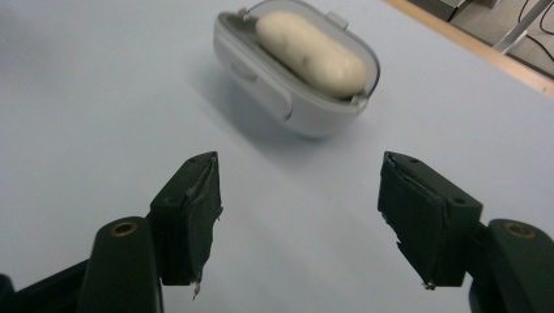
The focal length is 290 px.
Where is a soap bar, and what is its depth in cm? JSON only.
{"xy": [325, 64], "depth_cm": 17.7}
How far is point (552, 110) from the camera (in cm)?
26.2
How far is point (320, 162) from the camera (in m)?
0.217
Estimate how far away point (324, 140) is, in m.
0.228
